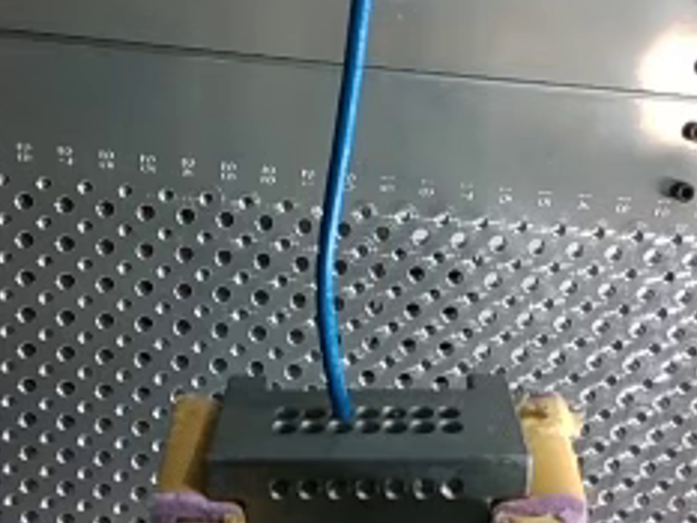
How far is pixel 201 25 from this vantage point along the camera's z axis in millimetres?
437

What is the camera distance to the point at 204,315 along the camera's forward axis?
18.81 inches

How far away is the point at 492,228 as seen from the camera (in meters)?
0.464

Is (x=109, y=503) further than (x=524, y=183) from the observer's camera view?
Yes

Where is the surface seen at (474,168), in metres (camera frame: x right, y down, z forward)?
(0.064, -0.047, 0.456)

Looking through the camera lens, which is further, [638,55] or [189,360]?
[189,360]

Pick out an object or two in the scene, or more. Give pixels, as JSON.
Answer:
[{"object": "blue cable", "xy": [336, 183]}]

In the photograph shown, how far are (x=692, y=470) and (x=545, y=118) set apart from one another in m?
0.219

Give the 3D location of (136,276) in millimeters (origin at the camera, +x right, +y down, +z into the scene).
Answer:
(-110, 8, 469)

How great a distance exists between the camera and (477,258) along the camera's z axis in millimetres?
472

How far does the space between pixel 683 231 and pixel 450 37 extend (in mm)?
157

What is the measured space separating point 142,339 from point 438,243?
16.5cm

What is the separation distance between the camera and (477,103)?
447 mm

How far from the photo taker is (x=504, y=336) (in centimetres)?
48.3

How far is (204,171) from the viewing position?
0.456 meters

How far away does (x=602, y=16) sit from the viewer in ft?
1.431

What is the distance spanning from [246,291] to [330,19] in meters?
0.144
